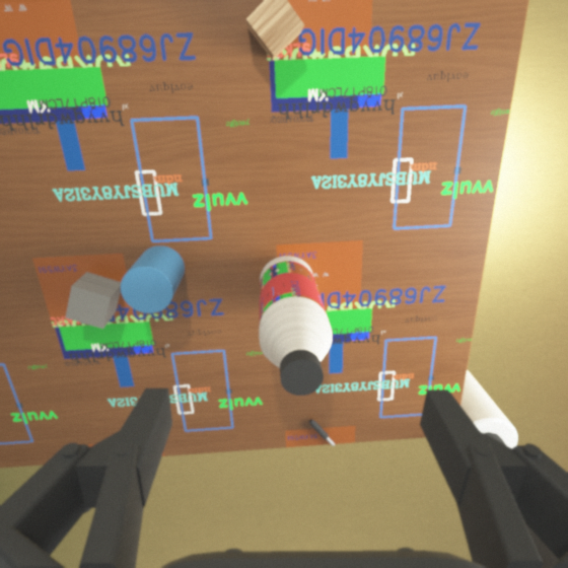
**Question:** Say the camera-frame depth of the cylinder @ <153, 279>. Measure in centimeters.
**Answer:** about 35.9 cm

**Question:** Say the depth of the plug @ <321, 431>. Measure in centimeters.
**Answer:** about 50.9 cm

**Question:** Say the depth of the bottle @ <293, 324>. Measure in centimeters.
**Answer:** about 30.1 cm

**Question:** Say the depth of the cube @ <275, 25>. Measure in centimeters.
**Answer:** about 31.4 cm

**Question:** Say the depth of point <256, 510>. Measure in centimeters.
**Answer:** about 155.9 cm

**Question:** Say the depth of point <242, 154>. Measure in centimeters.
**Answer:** about 38.1 cm

